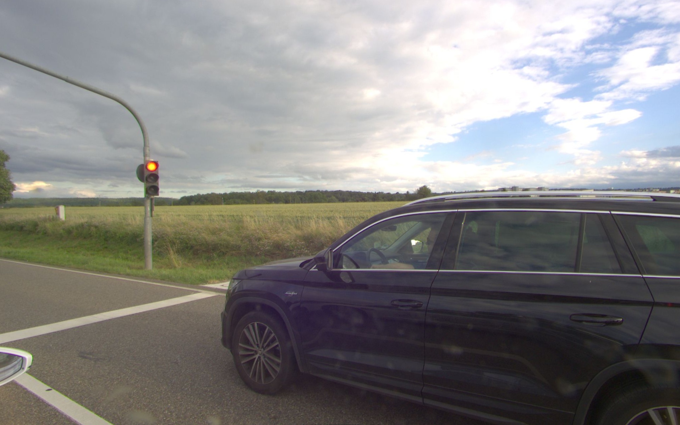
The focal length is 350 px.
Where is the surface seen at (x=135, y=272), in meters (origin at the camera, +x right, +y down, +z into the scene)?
(-5.95, 1.67, 10.11)

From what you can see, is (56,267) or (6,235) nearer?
(56,267)

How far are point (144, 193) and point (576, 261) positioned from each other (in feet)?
39.7

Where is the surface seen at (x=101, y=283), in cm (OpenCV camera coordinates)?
(-585, 167, 853)

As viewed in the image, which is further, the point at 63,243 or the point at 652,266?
the point at 63,243

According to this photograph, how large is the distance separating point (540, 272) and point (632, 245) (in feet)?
3.32

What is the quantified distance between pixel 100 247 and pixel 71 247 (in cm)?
260

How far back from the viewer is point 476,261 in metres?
2.38

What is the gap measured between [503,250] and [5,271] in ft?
46.4

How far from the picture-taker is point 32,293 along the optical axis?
7.37m

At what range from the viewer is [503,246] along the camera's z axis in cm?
233

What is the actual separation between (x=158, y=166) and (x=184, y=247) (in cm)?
473

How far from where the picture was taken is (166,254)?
15.2 metres

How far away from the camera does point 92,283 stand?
8596mm

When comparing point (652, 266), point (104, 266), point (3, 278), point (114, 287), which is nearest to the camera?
point (652, 266)

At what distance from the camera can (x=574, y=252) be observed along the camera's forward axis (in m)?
2.15

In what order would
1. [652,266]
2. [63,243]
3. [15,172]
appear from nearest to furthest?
[652,266] < [63,243] < [15,172]

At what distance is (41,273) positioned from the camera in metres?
10.3

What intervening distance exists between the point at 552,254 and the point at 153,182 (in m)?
11.9

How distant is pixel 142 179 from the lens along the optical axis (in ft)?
37.8

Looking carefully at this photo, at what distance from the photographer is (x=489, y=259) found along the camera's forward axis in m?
2.12

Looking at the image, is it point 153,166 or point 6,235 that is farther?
point 6,235

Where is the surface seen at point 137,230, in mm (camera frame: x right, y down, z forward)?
(-10341, 888, 17834)
